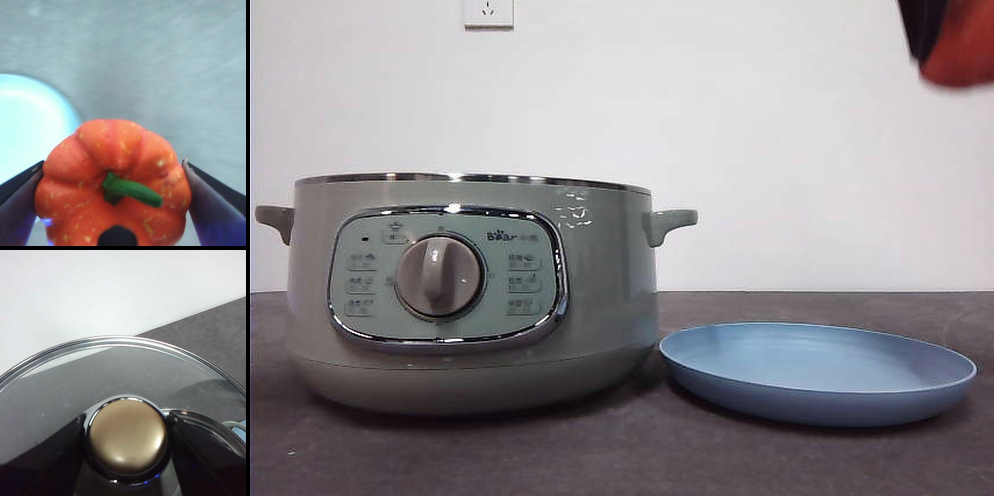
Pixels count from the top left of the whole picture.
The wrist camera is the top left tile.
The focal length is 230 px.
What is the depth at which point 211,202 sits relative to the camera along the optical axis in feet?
0.350

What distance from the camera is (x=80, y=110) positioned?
0.366m

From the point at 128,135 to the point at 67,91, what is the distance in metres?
0.285

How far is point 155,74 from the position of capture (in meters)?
0.437

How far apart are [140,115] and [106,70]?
98 mm

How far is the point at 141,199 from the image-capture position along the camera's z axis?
0.296ft

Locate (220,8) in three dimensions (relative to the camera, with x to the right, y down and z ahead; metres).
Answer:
(0.232, -0.273, 0.560)

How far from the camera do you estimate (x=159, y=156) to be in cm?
10.4

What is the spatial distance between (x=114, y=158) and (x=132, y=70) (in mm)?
345

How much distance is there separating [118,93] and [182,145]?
146 millimetres

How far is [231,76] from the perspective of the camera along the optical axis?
51.0 cm

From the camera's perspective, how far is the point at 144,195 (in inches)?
3.54

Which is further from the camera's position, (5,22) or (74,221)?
(5,22)

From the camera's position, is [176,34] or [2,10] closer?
[2,10]

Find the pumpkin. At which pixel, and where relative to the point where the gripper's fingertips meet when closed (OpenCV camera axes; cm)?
(112, 181), offset (0.1, -0.1, -3.9)

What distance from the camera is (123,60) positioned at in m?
0.420

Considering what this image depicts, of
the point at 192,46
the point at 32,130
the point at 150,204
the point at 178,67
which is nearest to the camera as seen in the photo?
the point at 150,204

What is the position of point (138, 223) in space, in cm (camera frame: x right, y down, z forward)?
(0.6, 4.1, 9.6)
